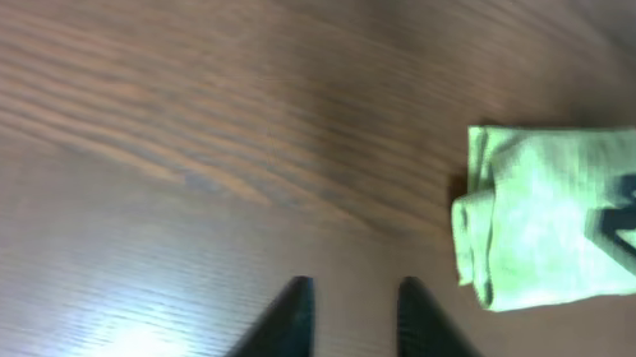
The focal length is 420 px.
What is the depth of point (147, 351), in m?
0.258
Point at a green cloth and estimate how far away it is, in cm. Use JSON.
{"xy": [534, 263], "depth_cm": 29.3}
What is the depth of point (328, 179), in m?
0.299
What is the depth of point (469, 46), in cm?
34.0
